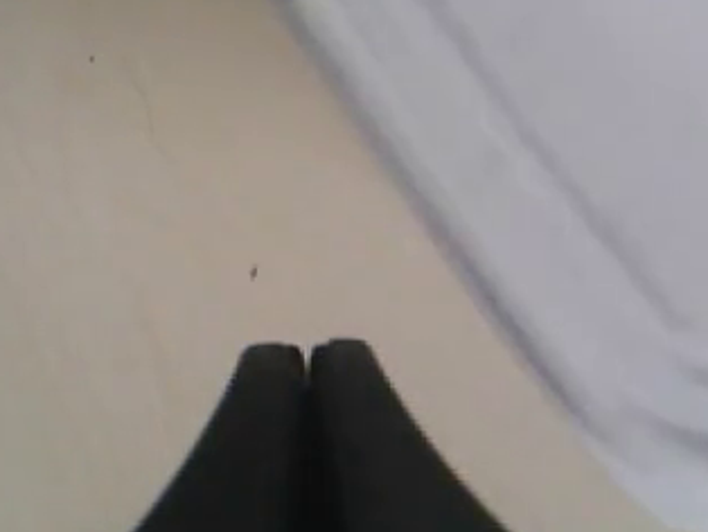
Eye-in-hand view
real distance the spot at (204, 161) to the spot at (177, 41): 2.5 centimeters
estimated depth of the spot at (616, 107): 14.0 centimeters
the spot at (616, 107) → the spot at (648, 334) length: 2.8 centimeters
camera depth of the spot at (204, 161): 21.2 centimeters
the spot at (648, 334) distance from lens: 13.3 centimeters
